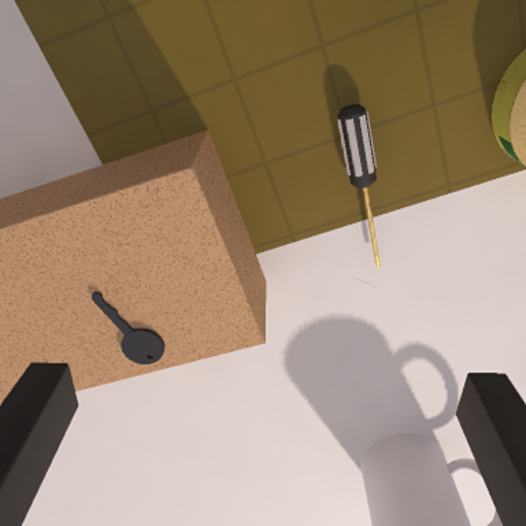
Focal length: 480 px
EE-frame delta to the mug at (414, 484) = 12.1 cm to the right, 27.6 cm down, 17.3 cm forward
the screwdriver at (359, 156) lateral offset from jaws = 5.5 cm to the right
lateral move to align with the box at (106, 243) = 9.2 cm to the left
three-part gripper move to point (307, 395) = 3.2 cm to the right, 22.7 cm down, 22.5 cm forward
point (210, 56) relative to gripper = 3.8 cm to the left, 5.3 cm up, 22.4 cm forward
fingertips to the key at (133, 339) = 19.3 cm
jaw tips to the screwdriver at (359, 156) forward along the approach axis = 20.7 cm
